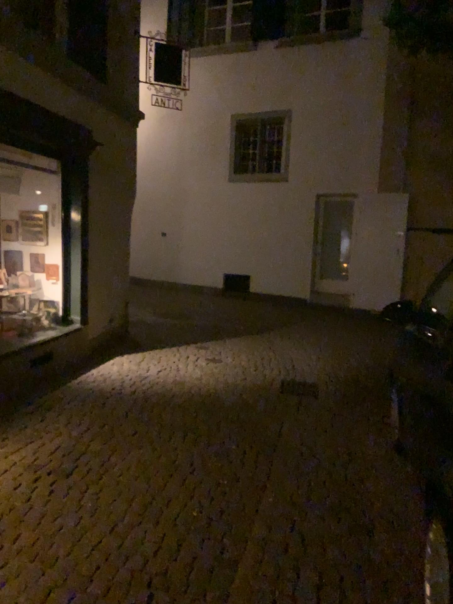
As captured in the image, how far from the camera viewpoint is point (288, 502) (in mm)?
2875

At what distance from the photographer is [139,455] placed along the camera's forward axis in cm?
332

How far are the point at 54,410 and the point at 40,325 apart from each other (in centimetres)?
123

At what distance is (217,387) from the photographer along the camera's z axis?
492 cm

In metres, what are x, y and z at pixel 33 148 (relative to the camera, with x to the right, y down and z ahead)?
(-1.64, -1.25, 4.30)

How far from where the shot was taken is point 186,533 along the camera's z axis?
252cm

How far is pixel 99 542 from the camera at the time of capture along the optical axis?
7.87 ft

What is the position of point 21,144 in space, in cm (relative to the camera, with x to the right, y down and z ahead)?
(-168, -124, 414)

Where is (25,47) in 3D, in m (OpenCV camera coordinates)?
(-1.65, -2.05, 4.18)

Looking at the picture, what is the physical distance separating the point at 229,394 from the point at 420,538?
8.01 feet

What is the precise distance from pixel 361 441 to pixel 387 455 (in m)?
0.28

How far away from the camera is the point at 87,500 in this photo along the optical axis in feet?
9.00

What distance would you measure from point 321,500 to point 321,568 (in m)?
0.61

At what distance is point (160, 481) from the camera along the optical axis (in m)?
3.01

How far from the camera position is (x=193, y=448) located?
3512 mm

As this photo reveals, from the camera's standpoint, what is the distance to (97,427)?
3.71 meters

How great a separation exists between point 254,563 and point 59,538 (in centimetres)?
94
